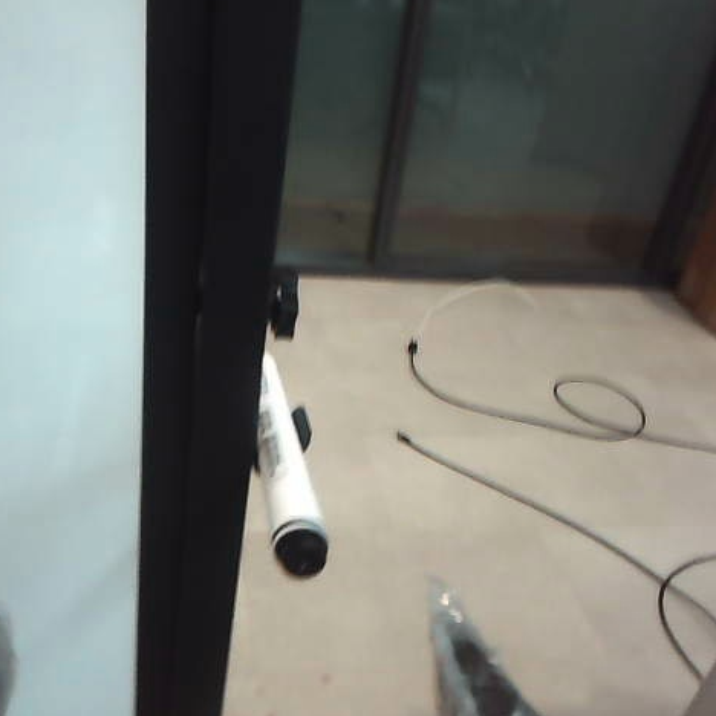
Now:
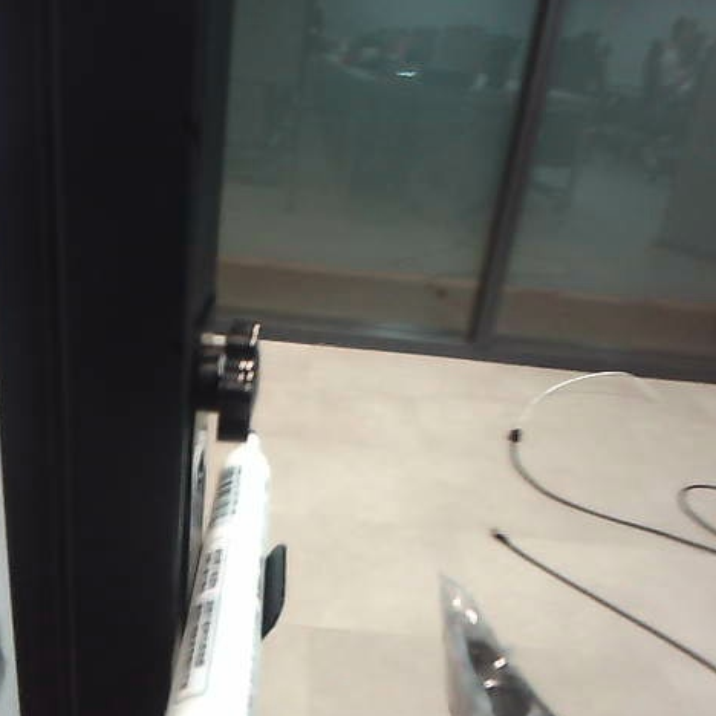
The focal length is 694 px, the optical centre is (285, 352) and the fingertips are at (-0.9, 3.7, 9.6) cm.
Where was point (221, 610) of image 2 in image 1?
[280, 439]
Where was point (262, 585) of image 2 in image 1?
[295, 428]
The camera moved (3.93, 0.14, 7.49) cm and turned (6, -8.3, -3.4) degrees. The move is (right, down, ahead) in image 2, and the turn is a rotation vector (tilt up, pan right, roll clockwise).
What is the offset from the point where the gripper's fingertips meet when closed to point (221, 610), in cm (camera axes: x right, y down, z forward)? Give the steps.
In image 1: (280, 439)
Lens distortion: small
Corrected for the turn = (280, 439) rotated by (-6, 8.3, 3.4) degrees = (375, 518)
Parallax in x = 375 − 221 = 154 px
Pixels from centre = 375 − 285 = 90 px
Depth = (focal length × move right − pixels from centre × move ahead) / parallax = (694 × 3.93 − 90 × 7.49) / 154 = (2727.42 − 674.1) / 154 = 2053.32 / 154 = 13.3 cm
Right of the camera = (x − centre x) × depth / focal length = (221 − 285) × 13.3 / 694 = -1.2 cm
Down from the camera = (y − centre y) × depth / focal length = (610 − 352) × 13.3 / 694 = 4.9 cm
From the fingertips = (right, down, depth) − fingertips = (-1.2, 4.9, 13.3) − (-0.9, 3.7, 9.6) = (-0.3, 1.2, 3.7) cm
If I closed now, would that point be between the fingertips? no
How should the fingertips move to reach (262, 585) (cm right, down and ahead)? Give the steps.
In image 1: (295, 428)
Lens distortion: small
Corrected for the turn = (295, 428) rotated by (-6, 8.3, 3.4) degrees = (391, 508)
Parallax in x = 391 − 262 = 129 px
Pixels from centre = 391 − 285 = 106 px
Depth = (focal length × move right − pixels from centre × move ahead) / parallax = (694 × 3.93 − 106 × 7.49) / 129 = (2727.42 − 793.94) / 129 = 1933.48 / 129 = 15.0 cm
Right of the camera = (x − centre x) × depth / focal length = (262 − 285) × 15.0 / 694 = -0.5 cm
Down from the camera = (y − centre y) × depth / focal length = (585 − 352) × 15.0 / 694 = 5.0 cm
From the fingertips = (right, down, depth) − fingertips = (-0.5, 5.0, 15.0) − (-0.9, 3.7, 9.6) = (0.4, 1.3, 5.4) cm
If I closed now, would that point be between the fingertips? no
